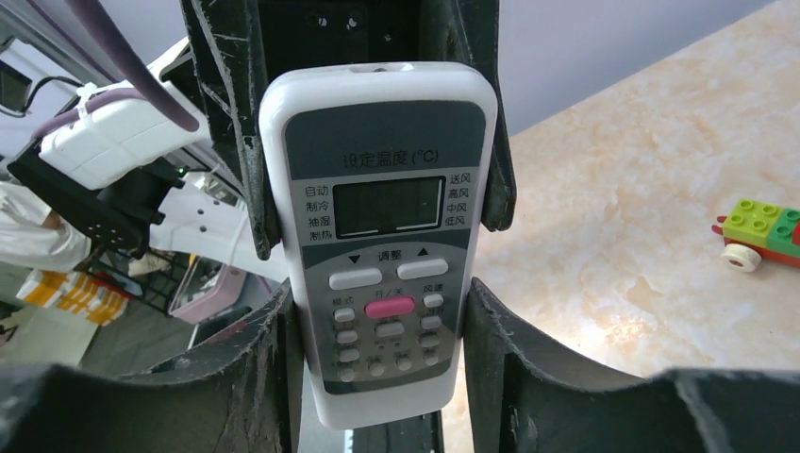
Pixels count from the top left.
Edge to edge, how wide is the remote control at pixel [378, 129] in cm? ~5.0 cm
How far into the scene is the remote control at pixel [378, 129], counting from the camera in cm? ~8.8 cm
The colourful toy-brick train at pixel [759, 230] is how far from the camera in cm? ~33.6 cm
